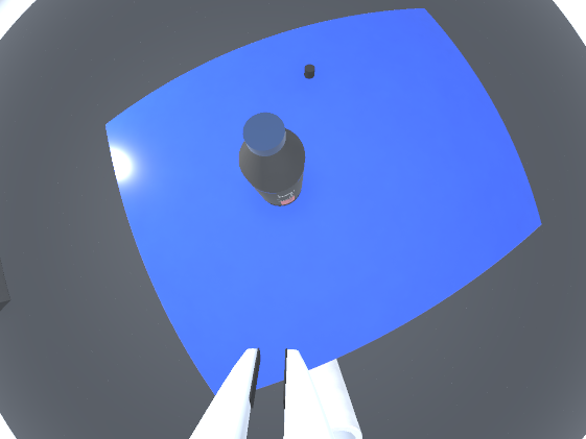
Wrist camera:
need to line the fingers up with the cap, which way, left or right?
right
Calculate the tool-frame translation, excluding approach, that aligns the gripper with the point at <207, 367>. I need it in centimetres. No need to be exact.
14 to the left, 24 down
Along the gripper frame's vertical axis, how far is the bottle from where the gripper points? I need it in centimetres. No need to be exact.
7 up
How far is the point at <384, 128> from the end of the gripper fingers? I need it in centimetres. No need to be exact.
38
